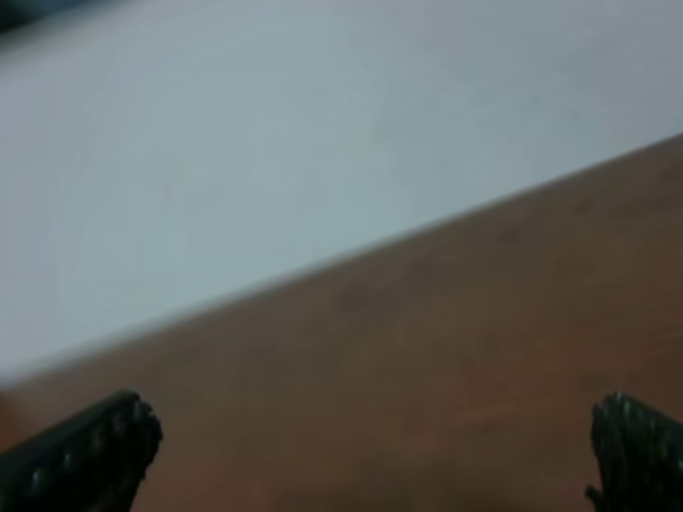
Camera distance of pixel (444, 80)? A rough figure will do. That's 553 mm.
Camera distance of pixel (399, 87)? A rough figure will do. That's 554 mm.
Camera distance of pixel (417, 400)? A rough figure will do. That's 357 mm.
